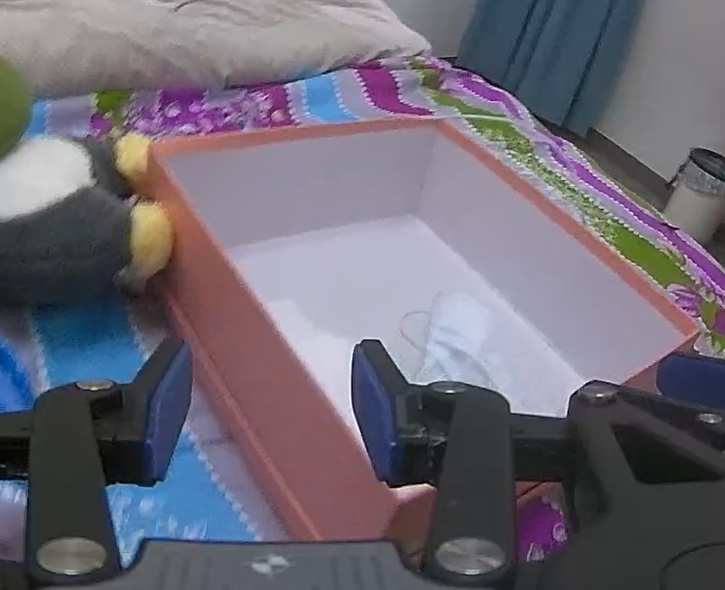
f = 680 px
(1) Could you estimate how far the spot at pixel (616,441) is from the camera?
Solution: I'd estimate 89 mm.
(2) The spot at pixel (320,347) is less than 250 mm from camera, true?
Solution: no
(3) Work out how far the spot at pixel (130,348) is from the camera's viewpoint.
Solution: The spot at pixel (130,348) sits about 493 mm away.
